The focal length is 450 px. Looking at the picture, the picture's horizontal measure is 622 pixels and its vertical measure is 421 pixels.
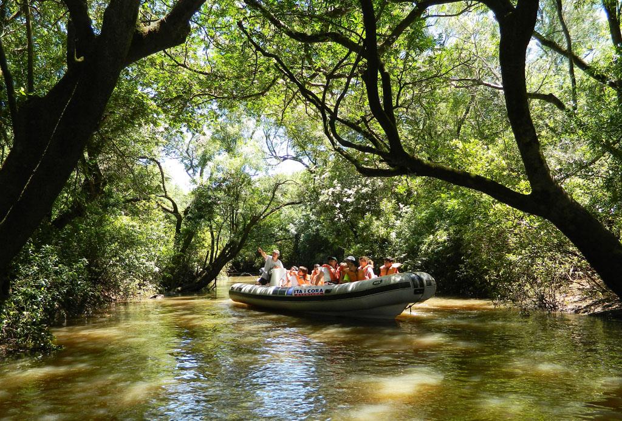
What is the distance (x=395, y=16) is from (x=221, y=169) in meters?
13.8

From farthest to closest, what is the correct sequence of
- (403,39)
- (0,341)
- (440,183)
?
(440,183)
(403,39)
(0,341)

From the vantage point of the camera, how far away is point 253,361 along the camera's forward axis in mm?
6996

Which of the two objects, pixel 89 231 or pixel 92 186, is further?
pixel 89 231

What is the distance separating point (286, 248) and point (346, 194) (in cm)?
1048

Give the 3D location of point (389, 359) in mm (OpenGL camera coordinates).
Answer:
(1182, -2254, -6879)

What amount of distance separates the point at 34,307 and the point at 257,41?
670cm

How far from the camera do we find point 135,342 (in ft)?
28.3

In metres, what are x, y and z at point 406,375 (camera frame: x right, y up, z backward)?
(1.25, -2.16, -5.95)

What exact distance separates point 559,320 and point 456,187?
17.8ft

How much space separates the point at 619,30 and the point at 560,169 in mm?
3069

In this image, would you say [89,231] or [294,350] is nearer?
[294,350]

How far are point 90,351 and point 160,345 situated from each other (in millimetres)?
1164

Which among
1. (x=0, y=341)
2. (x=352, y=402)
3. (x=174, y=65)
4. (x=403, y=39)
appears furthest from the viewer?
(x=174, y=65)

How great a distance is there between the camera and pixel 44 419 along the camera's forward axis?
457 centimetres

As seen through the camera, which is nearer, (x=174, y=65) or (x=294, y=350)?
(x=294, y=350)

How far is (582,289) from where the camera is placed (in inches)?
398

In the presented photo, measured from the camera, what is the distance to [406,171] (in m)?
8.44

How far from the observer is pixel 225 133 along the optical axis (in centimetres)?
2688

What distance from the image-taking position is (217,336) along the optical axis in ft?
30.2

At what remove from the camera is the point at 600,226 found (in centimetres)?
706

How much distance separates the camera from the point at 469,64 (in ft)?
45.8

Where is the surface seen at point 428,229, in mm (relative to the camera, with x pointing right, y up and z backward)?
(4392, -704, -16969)
